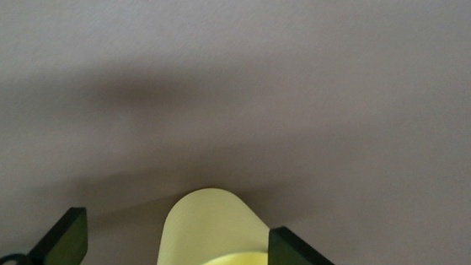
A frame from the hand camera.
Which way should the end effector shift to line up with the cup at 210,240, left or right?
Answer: right
